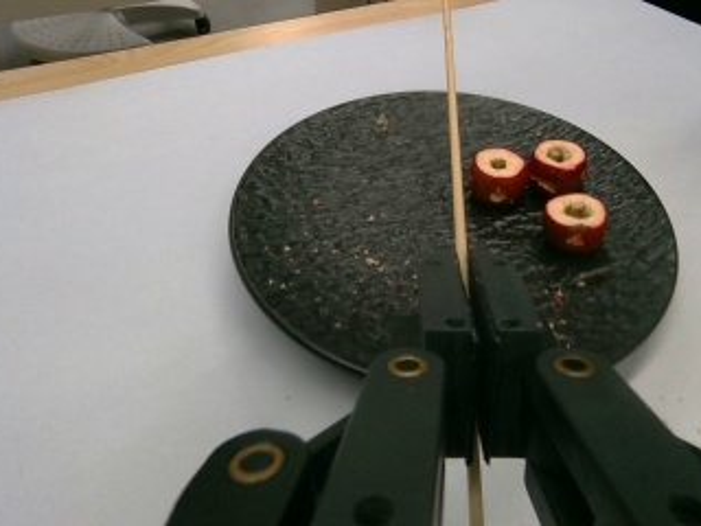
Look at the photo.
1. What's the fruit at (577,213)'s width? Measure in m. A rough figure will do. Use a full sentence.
To grasp the fruit at (577,213), the gripper must open about 0.03 metres.
